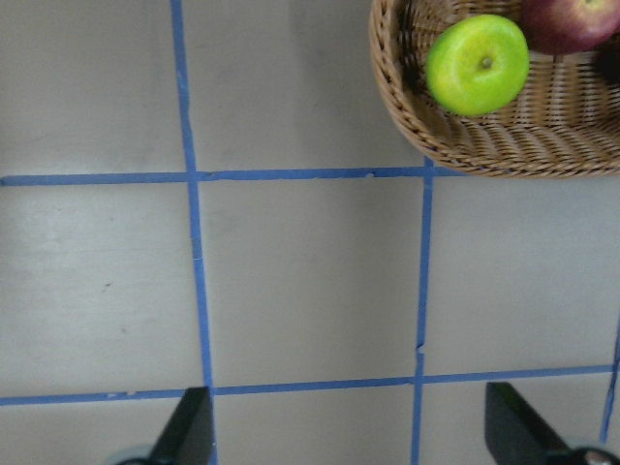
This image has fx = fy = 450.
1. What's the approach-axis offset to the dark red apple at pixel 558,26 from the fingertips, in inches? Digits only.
9.1
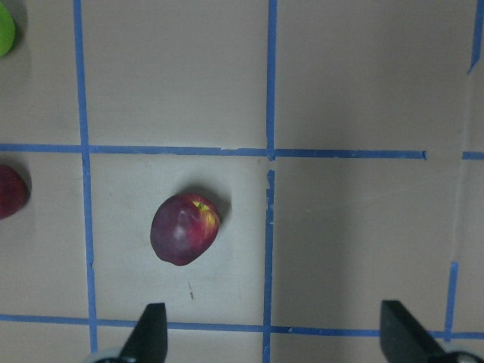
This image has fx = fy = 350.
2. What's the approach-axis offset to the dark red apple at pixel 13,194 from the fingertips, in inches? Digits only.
11.0
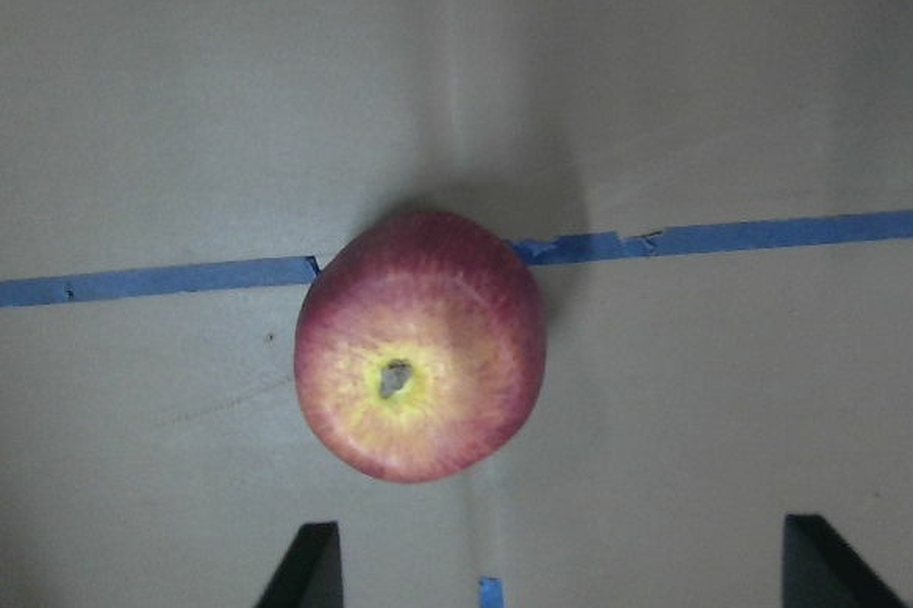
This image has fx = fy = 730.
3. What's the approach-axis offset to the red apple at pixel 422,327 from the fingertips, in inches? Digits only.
1.3
